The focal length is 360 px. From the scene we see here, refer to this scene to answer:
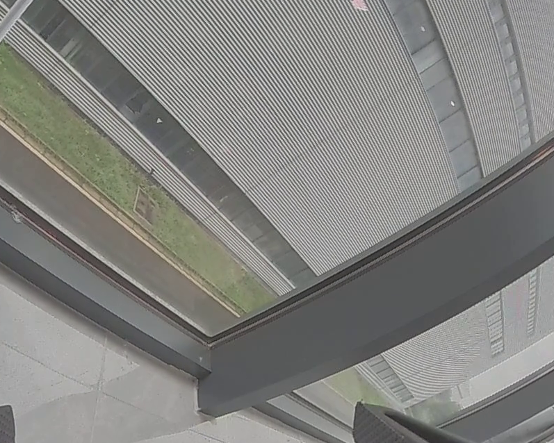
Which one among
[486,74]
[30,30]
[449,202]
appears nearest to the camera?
[30,30]

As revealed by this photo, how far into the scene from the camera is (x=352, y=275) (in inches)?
29.02

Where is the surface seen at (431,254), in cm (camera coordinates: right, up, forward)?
(29.0, -5.9, 67.5)

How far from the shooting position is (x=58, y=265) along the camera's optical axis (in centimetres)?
51.1

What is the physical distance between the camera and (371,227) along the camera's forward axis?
703mm

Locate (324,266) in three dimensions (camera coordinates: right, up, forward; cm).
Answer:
(9.8, -8.9, 73.8)

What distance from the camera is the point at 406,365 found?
45.95 inches

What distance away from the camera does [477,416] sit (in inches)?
63.14

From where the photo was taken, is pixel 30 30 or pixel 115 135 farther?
pixel 115 135

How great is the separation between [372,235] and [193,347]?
1.441ft

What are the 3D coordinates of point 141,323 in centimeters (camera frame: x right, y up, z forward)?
(-24.9, -19.5, 63.0)

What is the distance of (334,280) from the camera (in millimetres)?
750

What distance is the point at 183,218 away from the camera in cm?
58.9

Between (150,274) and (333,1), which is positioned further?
(150,274)

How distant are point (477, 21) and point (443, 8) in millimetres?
70

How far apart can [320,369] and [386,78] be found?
0.508 metres

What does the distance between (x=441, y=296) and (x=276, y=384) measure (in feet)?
1.125

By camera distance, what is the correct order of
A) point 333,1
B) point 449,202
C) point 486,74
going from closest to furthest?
1. point 333,1
2. point 486,74
3. point 449,202

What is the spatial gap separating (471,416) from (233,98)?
75.13 inches

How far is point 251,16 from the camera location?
0.428m

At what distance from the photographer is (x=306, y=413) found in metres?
1.097

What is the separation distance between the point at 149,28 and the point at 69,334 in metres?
0.487

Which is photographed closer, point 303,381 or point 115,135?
point 115,135
